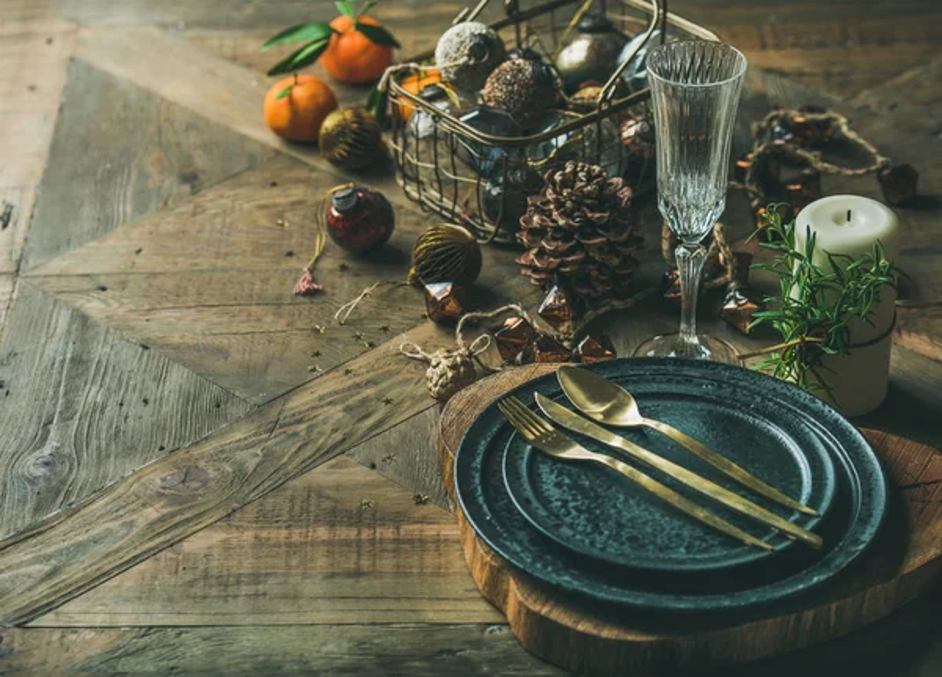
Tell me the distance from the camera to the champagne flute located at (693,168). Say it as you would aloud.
one hundred twenty-six centimetres
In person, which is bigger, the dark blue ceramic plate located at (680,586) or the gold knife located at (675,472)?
the dark blue ceramic plate
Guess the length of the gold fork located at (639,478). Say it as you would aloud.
nineteen centimetres
